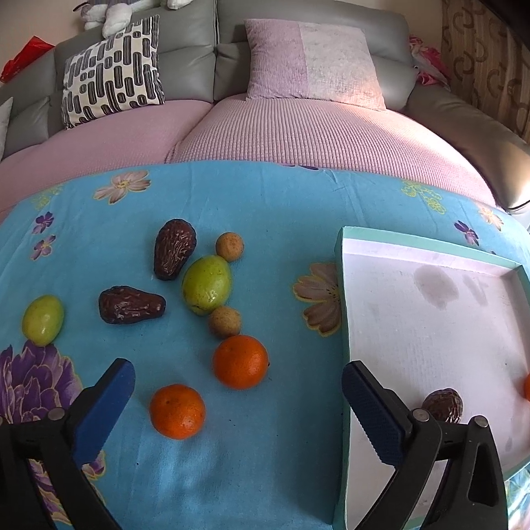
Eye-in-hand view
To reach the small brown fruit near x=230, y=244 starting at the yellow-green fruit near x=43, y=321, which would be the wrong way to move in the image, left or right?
left

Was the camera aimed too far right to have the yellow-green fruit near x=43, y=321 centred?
yes

